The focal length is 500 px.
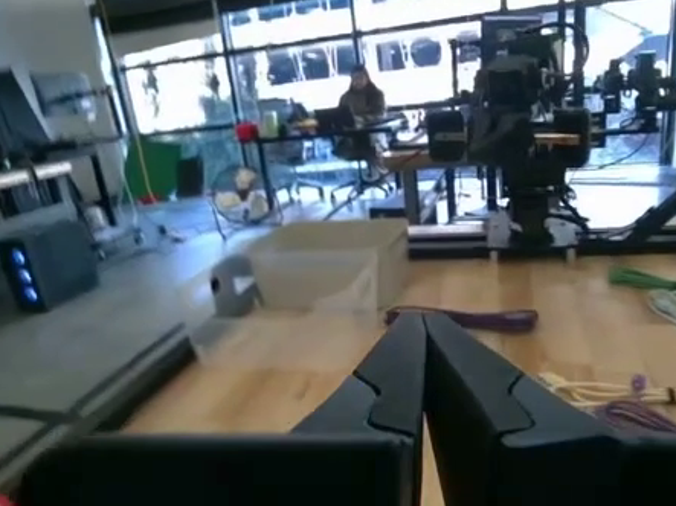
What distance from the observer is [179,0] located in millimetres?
4412

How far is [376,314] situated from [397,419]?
1.655 ft

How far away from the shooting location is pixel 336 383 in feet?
1.52

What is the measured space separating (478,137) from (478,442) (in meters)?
0.53

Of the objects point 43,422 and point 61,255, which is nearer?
point 43,422

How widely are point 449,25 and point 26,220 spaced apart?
3355 millimetres

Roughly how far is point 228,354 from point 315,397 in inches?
4.50

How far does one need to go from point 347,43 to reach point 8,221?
9.288ft

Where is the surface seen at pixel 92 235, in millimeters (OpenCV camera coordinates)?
(-1840, -133, 3869)

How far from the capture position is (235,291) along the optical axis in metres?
0.64

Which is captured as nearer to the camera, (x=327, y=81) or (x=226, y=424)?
(x=226, y=424)

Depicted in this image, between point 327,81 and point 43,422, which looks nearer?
point 43,422

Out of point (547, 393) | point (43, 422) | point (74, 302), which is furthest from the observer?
point (74, 302)

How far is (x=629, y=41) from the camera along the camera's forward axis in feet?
11.23

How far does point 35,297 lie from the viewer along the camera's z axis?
3.19m

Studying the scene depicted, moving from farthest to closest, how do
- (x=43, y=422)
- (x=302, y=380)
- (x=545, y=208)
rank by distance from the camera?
1. (x=43, y=422)
2. (x=545, y=208)
3. (x=302, y=380)

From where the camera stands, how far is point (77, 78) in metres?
4.19

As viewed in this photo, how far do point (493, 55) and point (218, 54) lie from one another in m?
4.32

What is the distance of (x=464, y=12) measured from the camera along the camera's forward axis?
12.501 ft

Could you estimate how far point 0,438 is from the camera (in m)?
1.91

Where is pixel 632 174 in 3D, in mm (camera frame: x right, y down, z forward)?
(2368, -634, 3771)

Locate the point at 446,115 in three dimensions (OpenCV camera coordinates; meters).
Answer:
(0.133, -0.169, 0.593)

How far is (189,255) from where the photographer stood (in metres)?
3.99
